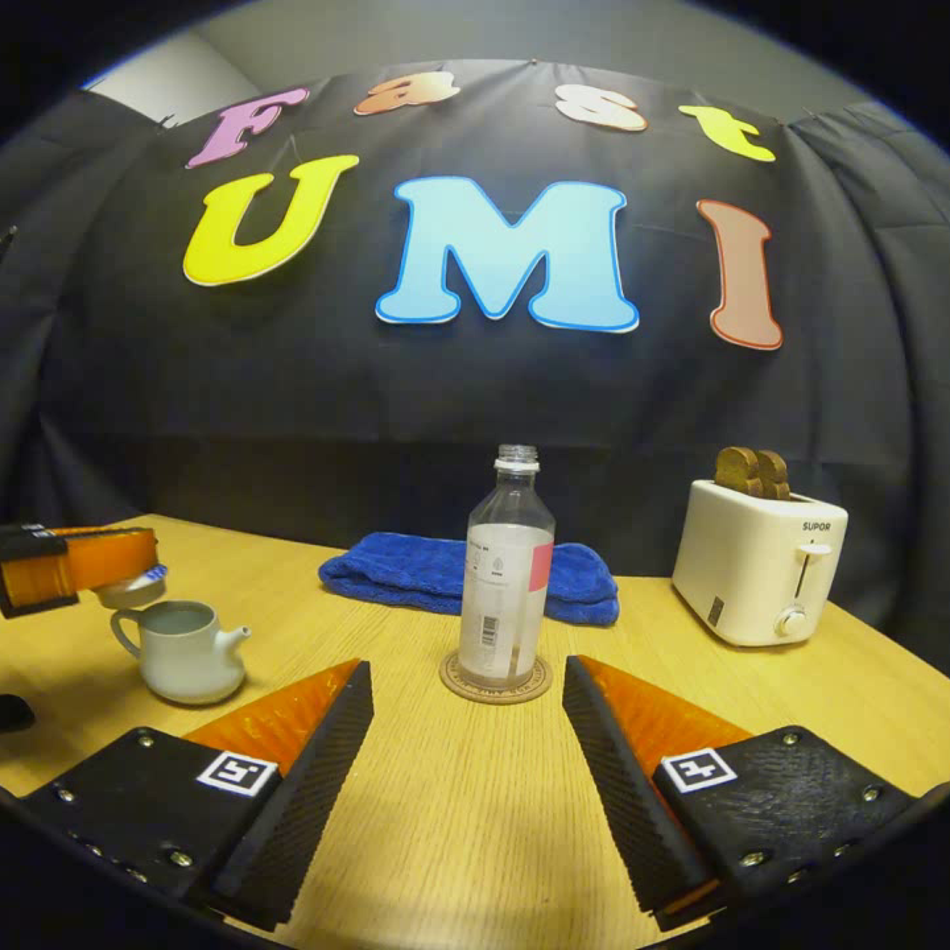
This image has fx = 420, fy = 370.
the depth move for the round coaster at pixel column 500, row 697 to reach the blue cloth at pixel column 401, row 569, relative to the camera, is farther
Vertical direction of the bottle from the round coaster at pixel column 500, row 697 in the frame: up
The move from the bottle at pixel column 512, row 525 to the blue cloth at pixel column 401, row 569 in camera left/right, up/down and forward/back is 0.097 meters to the left, 0.073 meters down and 0.182 meters forward.
